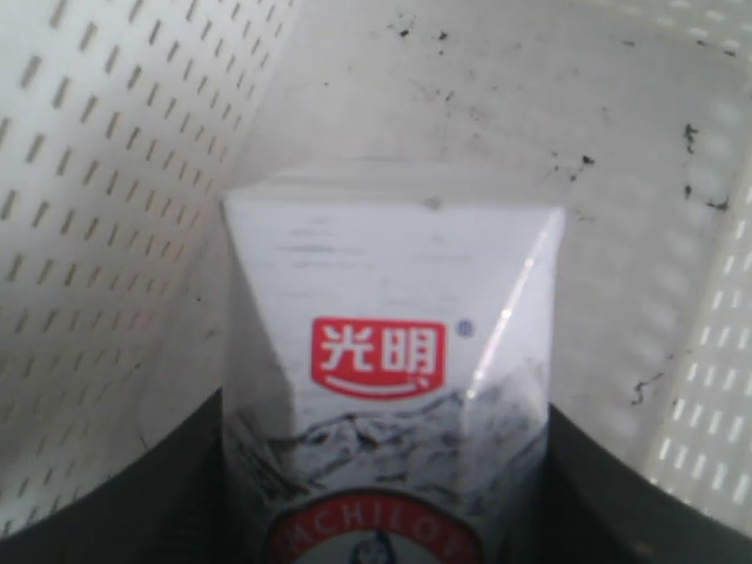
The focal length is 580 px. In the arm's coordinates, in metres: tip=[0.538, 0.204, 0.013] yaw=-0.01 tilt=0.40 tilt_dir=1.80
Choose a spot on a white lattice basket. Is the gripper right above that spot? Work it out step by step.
White lattice basket: pixel (617, 99)
Where the gripper would land: (381, 421)
Offset right in the picture ≈ 0.059 m
Offset up in the picture ≈ 0.079 m
Picture right, in the arm's axes = (cos(yaw), sin(yaw)) = (cos(-0.01), sin(-0.01)) = (1.000, -0.010)
Picture up, in the arm's axes = (-sin(yaw), cos(yaw)) = (0.010, 1.000)
Move = offset right × picture right + offset up × picture up = 0.059 × (1.000, -0.010) + 0.079 × (0.010, 1.000) = (0.060, 0.078) m
New position = tip + move = (0.538, 0.204) + (0.060, 0.078) = (0.598, 0.282) m
Distance to move = √(0.060² + 0.078²) = 0.098 m
Lined up (within 0.02 m)? 0.098 ≥ 0.02, so no
